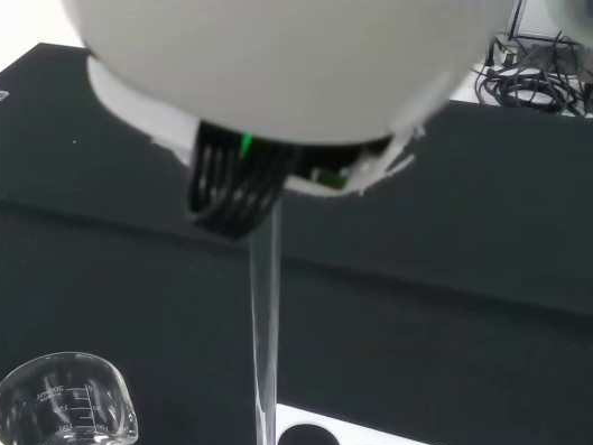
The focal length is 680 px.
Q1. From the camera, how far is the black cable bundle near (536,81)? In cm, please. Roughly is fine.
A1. approximately 265 cm

